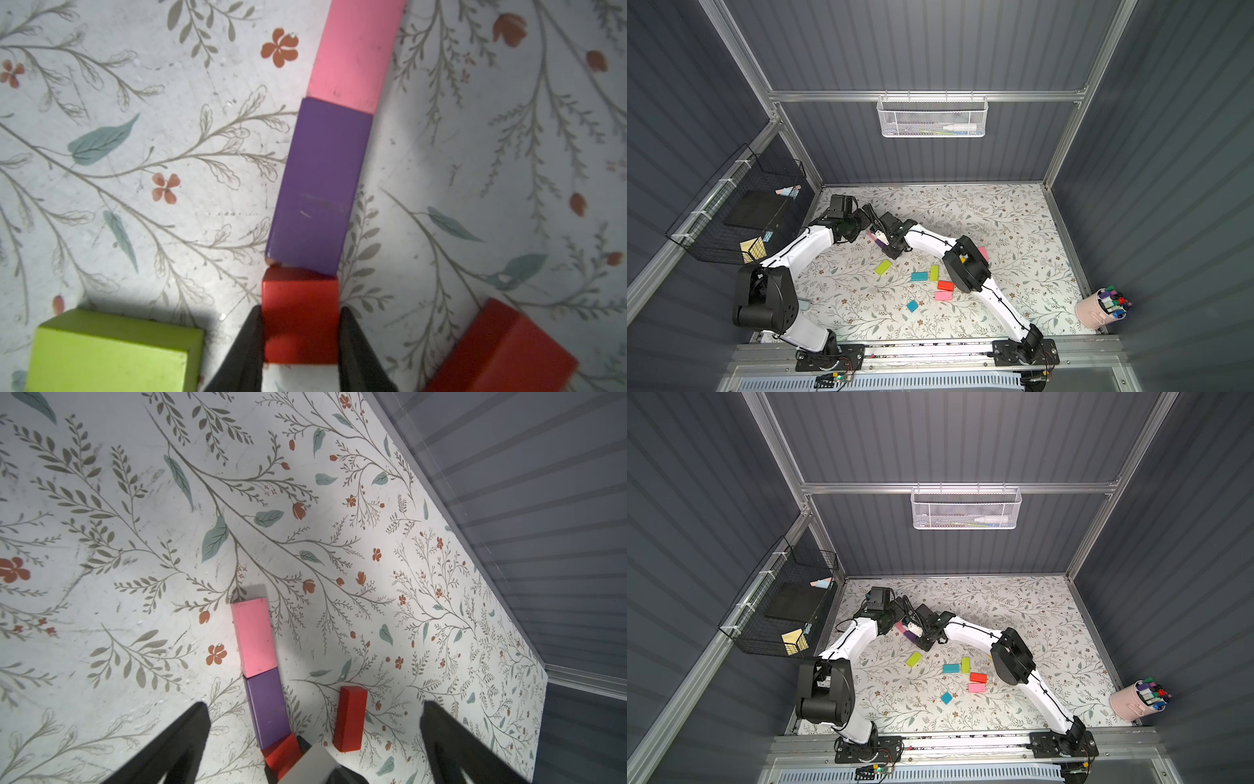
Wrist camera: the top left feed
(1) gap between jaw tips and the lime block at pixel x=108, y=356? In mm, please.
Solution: That's about 76 mm.
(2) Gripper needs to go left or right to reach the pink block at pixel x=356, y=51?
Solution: Right, as far as I can tell.
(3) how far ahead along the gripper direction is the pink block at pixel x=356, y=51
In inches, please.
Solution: About 1.4 in.
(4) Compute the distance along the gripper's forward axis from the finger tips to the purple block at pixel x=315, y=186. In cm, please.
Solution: 1.3 cm in the pointing direction.
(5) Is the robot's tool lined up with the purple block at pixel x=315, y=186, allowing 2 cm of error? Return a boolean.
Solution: False
